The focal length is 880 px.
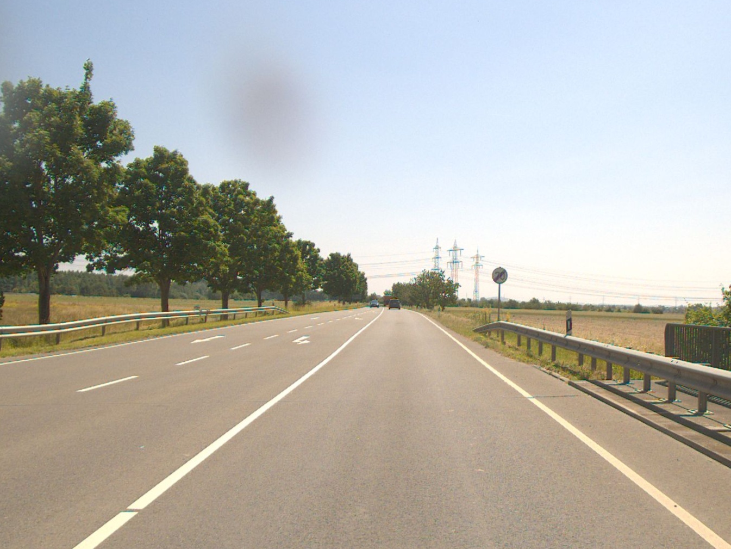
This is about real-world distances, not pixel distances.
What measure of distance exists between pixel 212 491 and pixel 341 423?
3779 mm

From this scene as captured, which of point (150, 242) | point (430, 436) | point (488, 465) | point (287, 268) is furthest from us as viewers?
point (287, 268)

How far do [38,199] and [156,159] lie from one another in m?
15.3

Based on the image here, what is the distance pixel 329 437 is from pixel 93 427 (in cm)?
280

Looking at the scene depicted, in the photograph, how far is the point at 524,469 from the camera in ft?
25.0

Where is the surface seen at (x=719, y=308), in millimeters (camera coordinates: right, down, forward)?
(9170, 848, 22196)

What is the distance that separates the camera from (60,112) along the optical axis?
32543mm

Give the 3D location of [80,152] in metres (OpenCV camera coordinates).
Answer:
(-10.60, -4.31, 33.59)

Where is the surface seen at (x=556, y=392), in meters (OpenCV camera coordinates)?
(3.09, 1.83, 14.03)

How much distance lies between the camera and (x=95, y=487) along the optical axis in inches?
276

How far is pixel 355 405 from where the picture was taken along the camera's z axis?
1234cm

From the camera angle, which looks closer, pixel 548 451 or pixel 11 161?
pixel 548 451

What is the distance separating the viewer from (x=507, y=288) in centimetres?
3370

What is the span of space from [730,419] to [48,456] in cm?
755

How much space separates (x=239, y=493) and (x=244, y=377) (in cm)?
1032

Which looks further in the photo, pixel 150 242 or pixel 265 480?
pixel 150 242

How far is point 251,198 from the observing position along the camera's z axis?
64.4 metres

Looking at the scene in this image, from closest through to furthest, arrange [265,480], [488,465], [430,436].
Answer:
[265,480] < [488,465] < [430,436]

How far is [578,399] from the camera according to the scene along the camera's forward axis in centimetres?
1312

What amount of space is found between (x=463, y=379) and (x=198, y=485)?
391 inches

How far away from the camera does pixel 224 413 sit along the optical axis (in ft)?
37.5

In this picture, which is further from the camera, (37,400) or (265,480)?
(37,400)

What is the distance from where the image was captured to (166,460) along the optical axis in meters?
8.15
